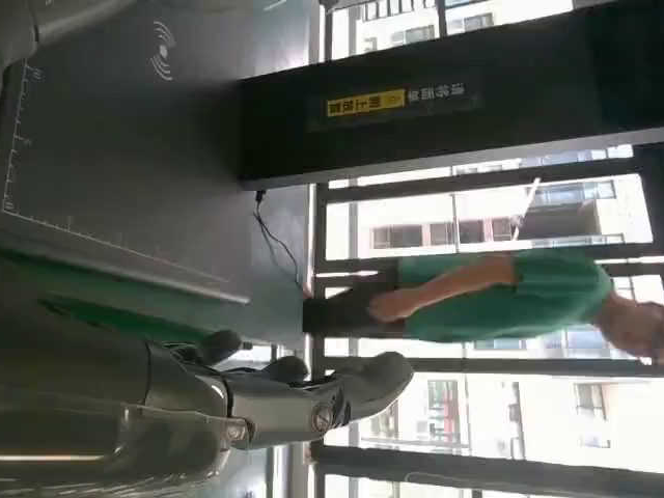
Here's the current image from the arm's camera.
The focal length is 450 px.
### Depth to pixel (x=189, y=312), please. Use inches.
~19.0 in

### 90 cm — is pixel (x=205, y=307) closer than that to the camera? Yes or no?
yes

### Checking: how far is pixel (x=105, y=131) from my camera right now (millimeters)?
~342 mm

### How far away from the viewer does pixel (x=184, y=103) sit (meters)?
~0.462 m

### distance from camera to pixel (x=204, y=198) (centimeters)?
~50.0 cm

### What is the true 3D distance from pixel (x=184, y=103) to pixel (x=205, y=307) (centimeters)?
~23.0 cm

